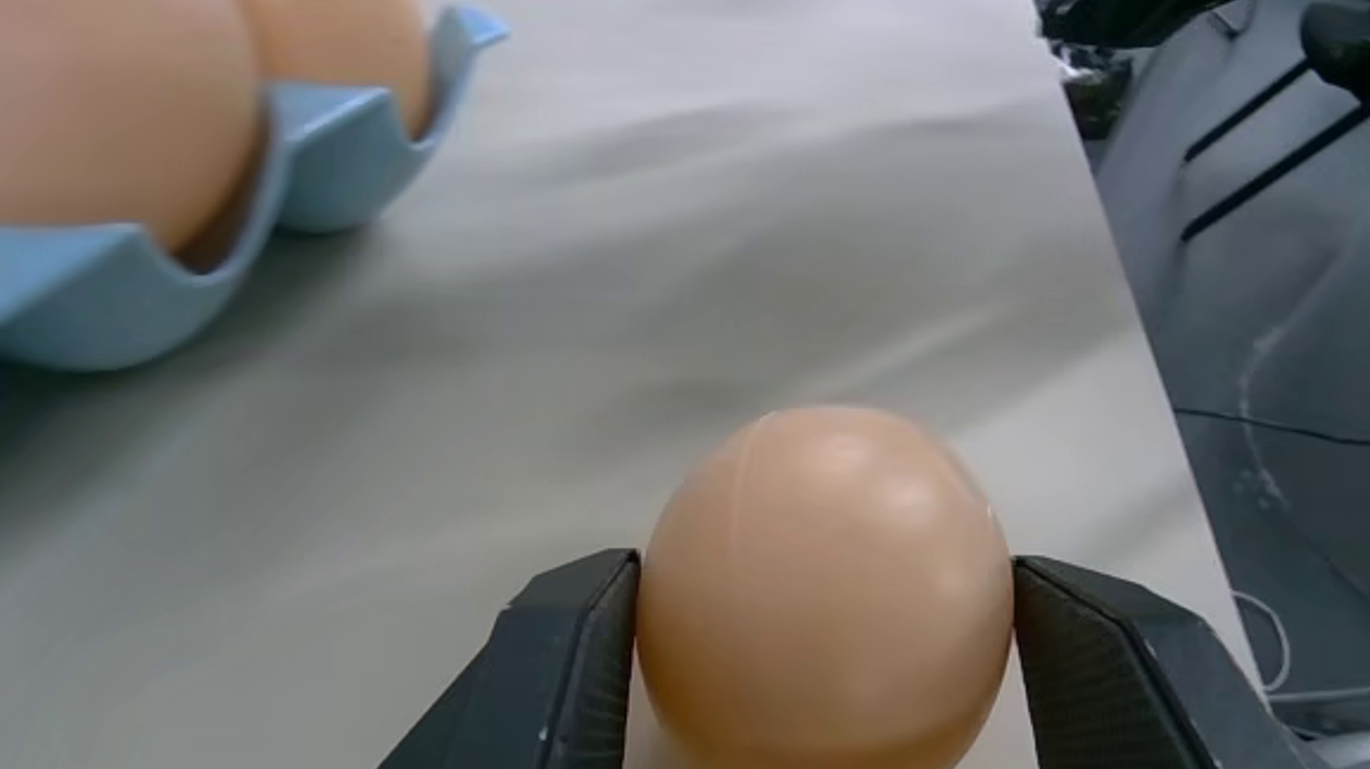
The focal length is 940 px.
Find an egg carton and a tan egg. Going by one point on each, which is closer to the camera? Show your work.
Egg carton: at (98, 297), depth: about 11.2 cm
Tan egg: at (825, 592), depth: about 9.0 cm
Compare the depths: 9.0 < 11.2
Closer to the camera: tan egg
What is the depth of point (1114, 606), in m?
0.083
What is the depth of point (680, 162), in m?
0.202
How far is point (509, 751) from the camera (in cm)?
6.5
